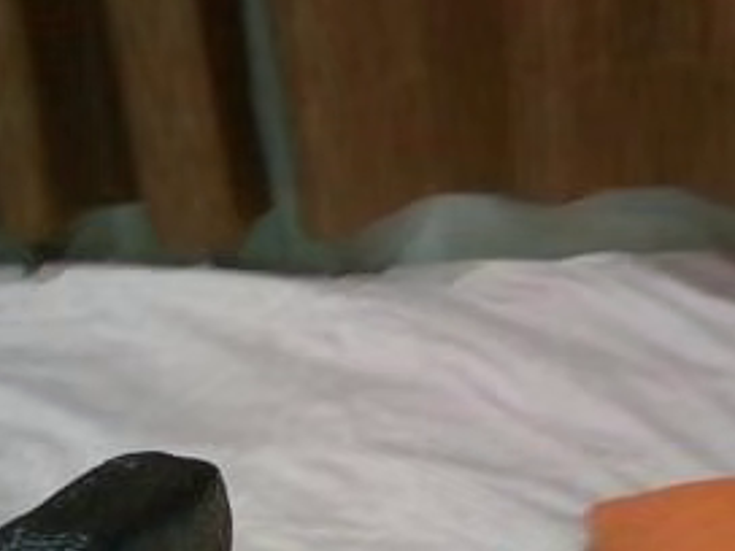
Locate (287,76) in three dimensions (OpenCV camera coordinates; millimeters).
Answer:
(-64, -165, 960)

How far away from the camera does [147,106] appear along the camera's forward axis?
38.29 inches

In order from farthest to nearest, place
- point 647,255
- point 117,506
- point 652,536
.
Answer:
1. point 647,255
2. point 652,536
3. point 117,506

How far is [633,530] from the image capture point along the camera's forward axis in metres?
0.560

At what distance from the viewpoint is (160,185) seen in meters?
0.996

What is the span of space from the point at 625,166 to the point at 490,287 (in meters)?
0.175

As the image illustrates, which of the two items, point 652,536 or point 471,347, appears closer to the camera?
point 652,536

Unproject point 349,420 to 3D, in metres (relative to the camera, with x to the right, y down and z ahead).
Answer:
(-0.012, 0.109, 0.817)

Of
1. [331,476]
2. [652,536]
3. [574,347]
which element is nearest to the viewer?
[652,536]

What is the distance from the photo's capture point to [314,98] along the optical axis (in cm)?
95.8

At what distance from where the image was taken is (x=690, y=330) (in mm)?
929

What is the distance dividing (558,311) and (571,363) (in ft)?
0.324

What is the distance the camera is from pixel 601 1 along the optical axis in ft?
3.233

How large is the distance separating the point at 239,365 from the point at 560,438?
10.92 inches

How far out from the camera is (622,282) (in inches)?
39.84

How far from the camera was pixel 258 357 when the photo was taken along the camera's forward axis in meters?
0.914

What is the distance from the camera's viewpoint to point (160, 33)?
3.125 feet

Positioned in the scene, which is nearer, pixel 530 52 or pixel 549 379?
pixel 549 379

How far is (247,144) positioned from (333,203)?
4.40 inches

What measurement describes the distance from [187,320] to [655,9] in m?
0.496

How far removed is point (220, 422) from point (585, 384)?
0.924 ft

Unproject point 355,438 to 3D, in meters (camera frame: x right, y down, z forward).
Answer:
(-0.008, 0.119, 0.793)

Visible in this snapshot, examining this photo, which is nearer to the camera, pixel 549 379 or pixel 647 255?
pixel 549 379
